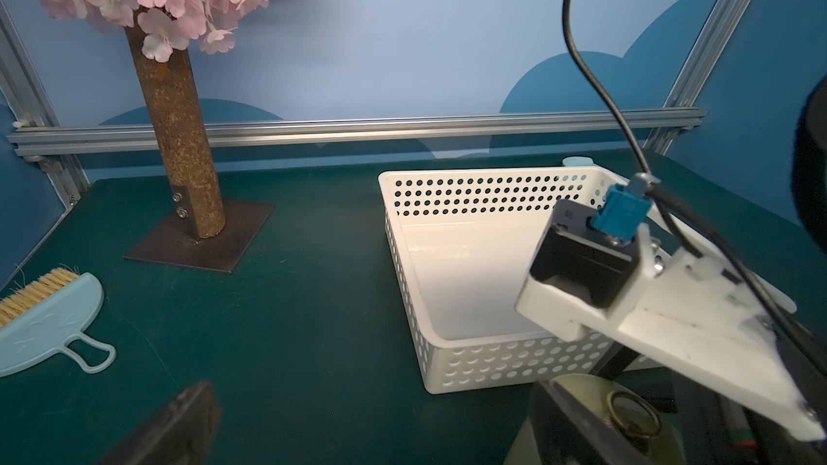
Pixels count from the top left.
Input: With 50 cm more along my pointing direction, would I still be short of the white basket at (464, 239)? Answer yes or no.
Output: no
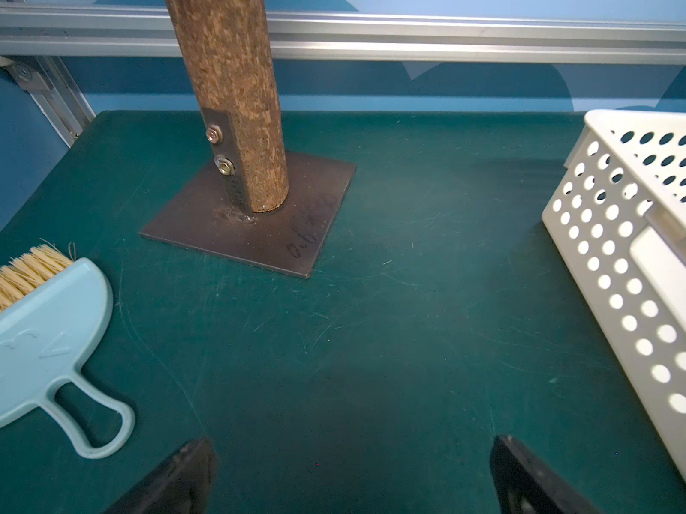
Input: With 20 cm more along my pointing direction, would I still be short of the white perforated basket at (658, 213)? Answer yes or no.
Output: no
